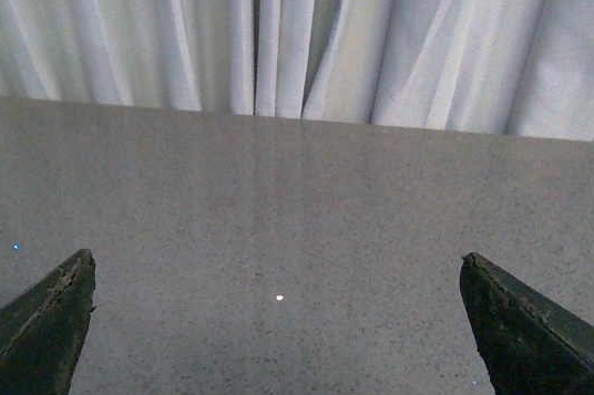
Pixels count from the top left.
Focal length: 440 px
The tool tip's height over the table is 23.1 cm.
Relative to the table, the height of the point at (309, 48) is 11.1 cm.
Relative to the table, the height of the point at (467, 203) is 0.0 cm.
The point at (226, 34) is 12.0 cm above the table.
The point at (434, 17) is 16.5 cm above the table.
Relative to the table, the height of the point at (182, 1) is 16.9 cm.
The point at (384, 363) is 0.0 cm above the table.
